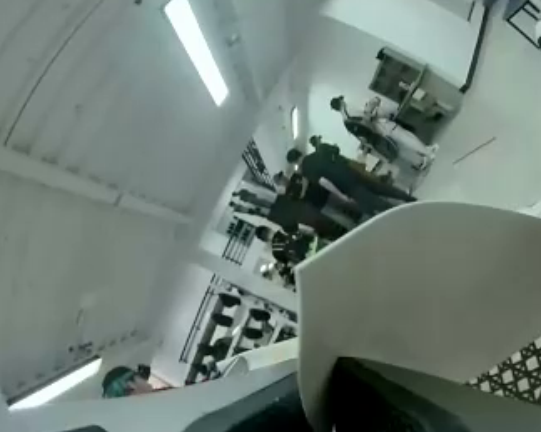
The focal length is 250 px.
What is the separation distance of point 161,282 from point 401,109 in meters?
4.61

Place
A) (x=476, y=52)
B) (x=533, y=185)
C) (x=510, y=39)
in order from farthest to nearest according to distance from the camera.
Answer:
1. (x=476, y=52)
2. (x=510, y=39)
3. (x=533, y=185)

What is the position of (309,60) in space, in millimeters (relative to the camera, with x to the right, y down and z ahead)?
(584, -2779, 4168)

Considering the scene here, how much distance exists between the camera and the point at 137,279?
3.24m

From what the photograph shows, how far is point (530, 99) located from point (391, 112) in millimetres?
2843

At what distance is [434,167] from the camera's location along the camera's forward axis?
295.4cm

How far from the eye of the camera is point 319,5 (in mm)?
3177

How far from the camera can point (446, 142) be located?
2.84 metres

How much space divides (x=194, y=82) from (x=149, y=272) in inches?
97.80

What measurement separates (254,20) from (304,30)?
1.11m

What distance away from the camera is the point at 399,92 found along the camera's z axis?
3582mm

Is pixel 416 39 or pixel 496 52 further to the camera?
pixel 416 39

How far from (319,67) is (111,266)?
4.35 meters

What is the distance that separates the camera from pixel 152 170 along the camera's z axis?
2.79 meters

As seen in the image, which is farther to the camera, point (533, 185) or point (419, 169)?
point (419, 169)

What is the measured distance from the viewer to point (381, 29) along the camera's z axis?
2.99 m

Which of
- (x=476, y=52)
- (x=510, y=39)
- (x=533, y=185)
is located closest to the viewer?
(x=533, y=185)

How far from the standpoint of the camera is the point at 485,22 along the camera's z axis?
2.79 meters

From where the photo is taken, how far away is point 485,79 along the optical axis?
2264mm

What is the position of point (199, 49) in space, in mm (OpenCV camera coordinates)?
(-609, -1314, 1884)

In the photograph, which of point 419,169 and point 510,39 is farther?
point 419,169

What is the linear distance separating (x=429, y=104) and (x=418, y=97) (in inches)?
8.71

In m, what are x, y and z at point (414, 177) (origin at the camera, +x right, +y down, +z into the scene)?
(2.293, -0.668, 3.634)
